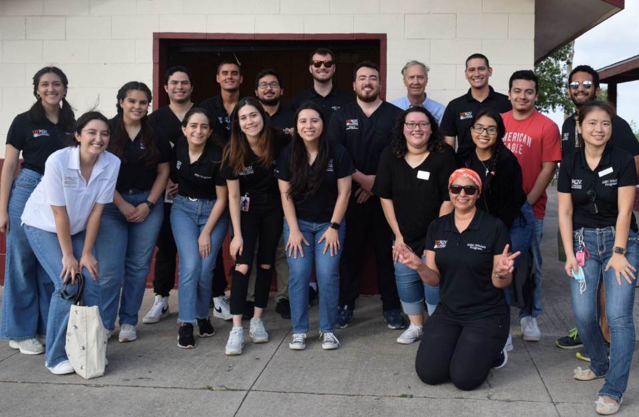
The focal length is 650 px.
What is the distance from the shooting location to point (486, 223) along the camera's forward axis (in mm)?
4305

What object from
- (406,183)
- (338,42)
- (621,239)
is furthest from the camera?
(338,42)

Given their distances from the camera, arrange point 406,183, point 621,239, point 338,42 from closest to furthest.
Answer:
point 621,239 → point 406,183 → point 338,42

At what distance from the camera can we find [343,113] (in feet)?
18.2

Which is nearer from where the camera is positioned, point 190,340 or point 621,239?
point 621,239

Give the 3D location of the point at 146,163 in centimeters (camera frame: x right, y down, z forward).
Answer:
(-135, -35, 505)

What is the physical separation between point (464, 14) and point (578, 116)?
9.30 feet

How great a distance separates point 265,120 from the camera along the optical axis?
5.00 m

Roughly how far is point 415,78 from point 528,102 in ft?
3.53

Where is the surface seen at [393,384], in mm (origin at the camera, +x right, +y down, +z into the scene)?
(480, 1146, 4234)

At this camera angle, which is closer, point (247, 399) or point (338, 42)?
point (247, 399)

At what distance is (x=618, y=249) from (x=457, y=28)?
3492mm

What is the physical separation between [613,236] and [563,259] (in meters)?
1.81

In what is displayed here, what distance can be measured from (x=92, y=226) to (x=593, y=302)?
3.37m

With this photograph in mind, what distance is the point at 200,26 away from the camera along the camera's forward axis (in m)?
6.96

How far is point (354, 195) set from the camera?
5570mm

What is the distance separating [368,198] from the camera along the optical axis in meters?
5.55

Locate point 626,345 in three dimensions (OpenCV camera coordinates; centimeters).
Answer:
(182, 81, 385)

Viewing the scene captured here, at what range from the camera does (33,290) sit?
4.92 m

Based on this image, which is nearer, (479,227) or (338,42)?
(479,227)

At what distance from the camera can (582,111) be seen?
4148mm

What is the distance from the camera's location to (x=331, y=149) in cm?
499

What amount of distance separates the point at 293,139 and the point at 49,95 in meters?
1.88
